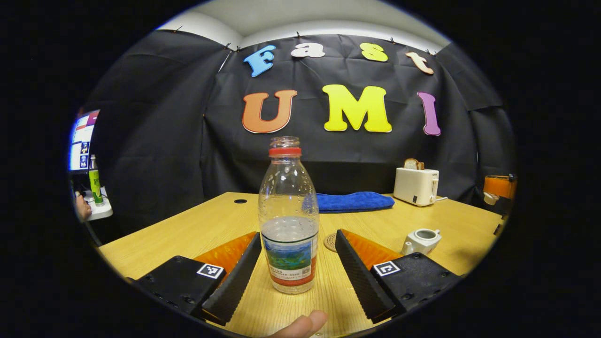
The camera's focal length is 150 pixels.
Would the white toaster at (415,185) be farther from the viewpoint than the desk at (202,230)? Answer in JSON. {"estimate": true}
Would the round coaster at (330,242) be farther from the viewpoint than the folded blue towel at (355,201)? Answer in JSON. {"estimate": false}
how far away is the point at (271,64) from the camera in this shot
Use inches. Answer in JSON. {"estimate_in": 27.2}
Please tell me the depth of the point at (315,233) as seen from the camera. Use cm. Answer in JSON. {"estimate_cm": 11.6}
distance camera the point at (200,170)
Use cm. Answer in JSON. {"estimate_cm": 68.5}
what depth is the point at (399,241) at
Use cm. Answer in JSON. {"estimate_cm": 23.3}
